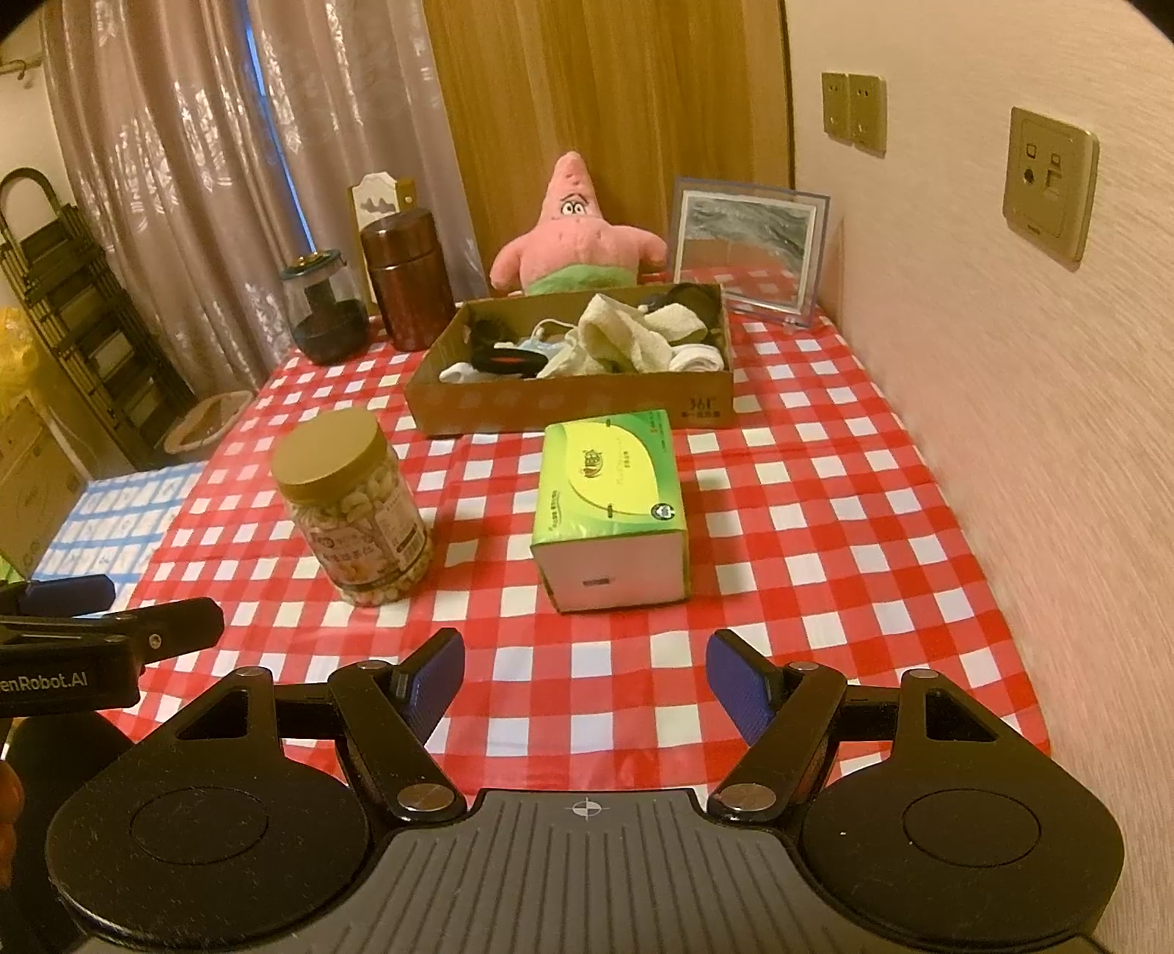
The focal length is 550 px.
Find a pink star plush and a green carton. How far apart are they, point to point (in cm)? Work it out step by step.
Pink star plush: pixel (572, 249), depth ≈ 66.0 cm
Green carton: pixel (609, 541), depth ≈ 34.3 cm
Difference across the image ≈ 35.9 cm
Depth difference = 66.0 − 34.3 = 31.7 cm
Straight-line distance = √(difference across the image² + depth difference²) = √(35.9² + 31.7²) = 47.9 cm
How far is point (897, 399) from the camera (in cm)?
50.7
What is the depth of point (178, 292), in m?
1.612
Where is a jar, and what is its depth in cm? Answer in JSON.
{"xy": [336, 468], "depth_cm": 35.4}
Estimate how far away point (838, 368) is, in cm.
57.5
